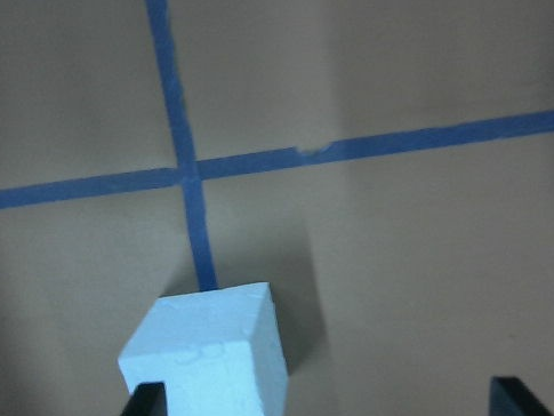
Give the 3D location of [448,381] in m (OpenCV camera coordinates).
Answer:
(0.090, 0.091, 0.280)

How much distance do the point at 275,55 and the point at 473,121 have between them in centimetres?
9.4

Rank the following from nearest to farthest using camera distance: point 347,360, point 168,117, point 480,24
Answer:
point 480,24 < point 168,117 < point 347,360

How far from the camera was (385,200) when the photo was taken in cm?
25.3

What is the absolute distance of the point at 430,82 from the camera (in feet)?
0.771

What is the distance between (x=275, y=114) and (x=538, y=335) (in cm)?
17.2

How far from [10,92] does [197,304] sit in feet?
0.446

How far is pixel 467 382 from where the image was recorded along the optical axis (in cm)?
27.9

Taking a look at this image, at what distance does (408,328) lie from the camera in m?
0.273

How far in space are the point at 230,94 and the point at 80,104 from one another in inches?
2.85

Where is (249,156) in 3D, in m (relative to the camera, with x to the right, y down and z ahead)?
(-0.013, -0.025, 0.253)

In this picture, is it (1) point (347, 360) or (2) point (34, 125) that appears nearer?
(2) point (34, 125)

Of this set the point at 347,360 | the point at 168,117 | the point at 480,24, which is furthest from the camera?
the point at 347,360

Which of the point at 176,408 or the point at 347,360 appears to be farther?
the point at 347,360

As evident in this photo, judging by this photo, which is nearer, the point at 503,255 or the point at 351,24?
the point at 351,24

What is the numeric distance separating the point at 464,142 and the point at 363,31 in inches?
2.67

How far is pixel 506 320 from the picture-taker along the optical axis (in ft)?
0.873

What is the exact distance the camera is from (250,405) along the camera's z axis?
225 mm

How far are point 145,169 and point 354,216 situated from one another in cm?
10.4

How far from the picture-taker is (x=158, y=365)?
0.734ft

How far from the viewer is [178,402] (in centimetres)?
22.7

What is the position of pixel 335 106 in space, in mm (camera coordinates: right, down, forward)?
(27, -46, 242)

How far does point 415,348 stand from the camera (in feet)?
0.904
